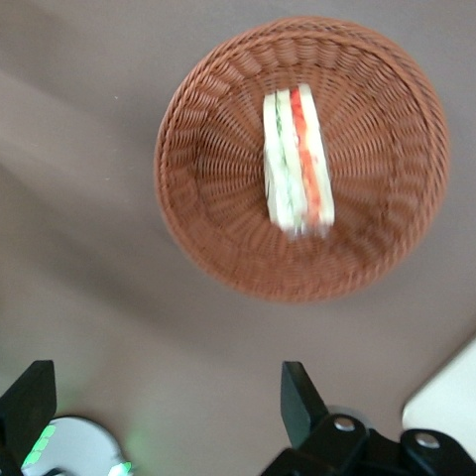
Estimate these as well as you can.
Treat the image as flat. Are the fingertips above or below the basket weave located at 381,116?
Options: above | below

below

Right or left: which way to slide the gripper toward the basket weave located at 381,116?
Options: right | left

right

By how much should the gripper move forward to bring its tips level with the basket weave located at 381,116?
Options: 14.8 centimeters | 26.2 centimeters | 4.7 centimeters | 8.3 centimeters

26.2 centimeters

